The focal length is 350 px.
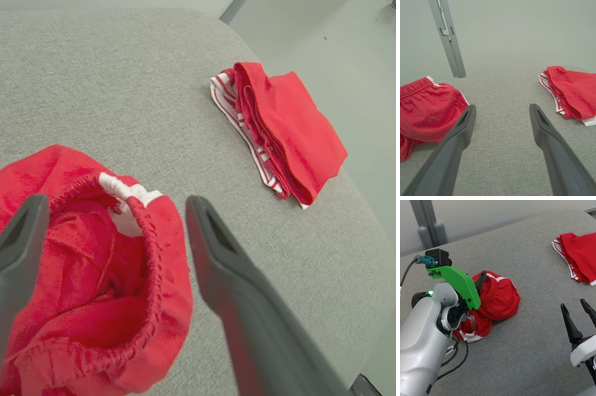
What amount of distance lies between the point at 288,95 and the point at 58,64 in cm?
29.0

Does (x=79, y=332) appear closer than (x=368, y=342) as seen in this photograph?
Yes

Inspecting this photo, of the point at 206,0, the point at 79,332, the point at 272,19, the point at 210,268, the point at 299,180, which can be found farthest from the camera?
the point at 272,19

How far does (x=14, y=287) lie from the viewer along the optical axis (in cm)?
7.1

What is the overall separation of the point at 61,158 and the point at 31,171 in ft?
0.063

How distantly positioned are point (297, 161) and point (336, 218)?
0.101 metres

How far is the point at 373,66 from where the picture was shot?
7.014 ft

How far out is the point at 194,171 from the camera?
1.121 ft

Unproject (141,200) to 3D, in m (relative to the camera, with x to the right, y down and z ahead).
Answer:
(-0.027, 0.001, 0.167)

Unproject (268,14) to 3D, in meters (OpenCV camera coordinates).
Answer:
(0.346, -0.922, 1.825)

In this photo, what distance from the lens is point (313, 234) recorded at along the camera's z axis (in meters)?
0.423

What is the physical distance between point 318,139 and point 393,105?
179.8 cm

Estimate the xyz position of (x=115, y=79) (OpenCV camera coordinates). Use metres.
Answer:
(-0.081, -0.120, 0.339)

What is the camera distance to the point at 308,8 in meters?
2.087

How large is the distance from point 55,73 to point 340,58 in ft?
6.454

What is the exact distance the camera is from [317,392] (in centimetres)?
6.2

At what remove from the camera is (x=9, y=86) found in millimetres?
259

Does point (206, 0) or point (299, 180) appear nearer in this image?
point (299, 180)

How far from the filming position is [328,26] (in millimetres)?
2111

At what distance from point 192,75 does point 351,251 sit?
0.281m

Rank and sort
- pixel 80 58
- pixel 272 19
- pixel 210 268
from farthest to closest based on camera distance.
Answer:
pixel 272 19, pixel 80 58, pixel 210 268

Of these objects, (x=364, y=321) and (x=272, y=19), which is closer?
(x=364, y=321)

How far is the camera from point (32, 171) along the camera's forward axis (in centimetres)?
18.2
